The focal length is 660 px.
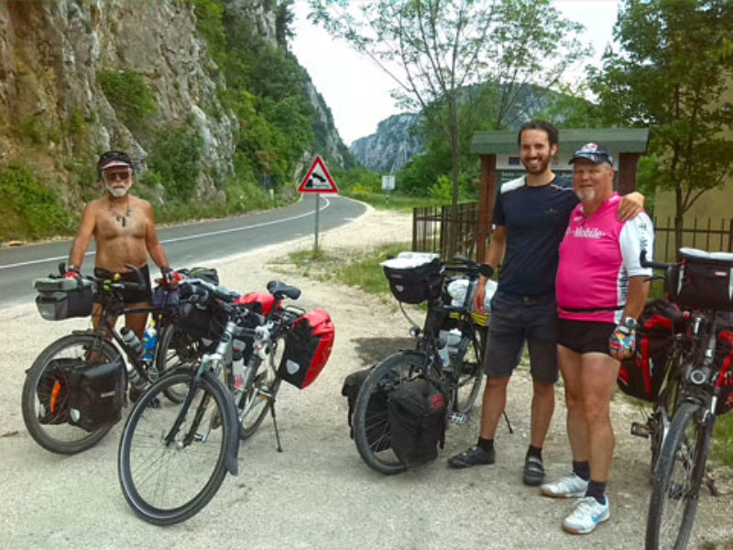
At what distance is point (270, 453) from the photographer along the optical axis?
4.29 m

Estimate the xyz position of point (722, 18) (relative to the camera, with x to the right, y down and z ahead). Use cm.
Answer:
(572, -412, 1058)

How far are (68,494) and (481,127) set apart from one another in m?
20.1

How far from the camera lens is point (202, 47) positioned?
126 feet

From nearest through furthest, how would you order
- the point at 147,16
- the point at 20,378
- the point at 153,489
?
1. the point at 153,489
2. the point at 20,378
3. the point at 147,16

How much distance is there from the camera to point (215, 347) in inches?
147

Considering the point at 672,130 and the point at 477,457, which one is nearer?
the point at 477,457

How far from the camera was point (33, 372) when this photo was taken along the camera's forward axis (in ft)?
12.8

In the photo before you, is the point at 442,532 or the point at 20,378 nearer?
the point at 442,532

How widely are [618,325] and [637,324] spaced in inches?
9.1

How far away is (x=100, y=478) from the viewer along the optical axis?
3.80 meters

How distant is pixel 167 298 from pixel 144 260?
0.53 metres

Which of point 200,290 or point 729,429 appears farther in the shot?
point 729,429

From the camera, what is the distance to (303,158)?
243 feet

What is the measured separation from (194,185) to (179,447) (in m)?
28.1

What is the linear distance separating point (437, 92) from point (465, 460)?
1292 cm

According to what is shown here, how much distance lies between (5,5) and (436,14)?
42.7 feet

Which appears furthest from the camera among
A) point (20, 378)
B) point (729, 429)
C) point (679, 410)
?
point (20, 378)

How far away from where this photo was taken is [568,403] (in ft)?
12.3

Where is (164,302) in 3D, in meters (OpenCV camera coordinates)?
(-1.39, 0.19, 4.52)

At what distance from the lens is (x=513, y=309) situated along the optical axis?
3906 millimetres

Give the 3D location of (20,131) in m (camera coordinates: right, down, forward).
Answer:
(-10.21, -4.23, 19.44)

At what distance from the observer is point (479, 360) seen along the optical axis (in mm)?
4785
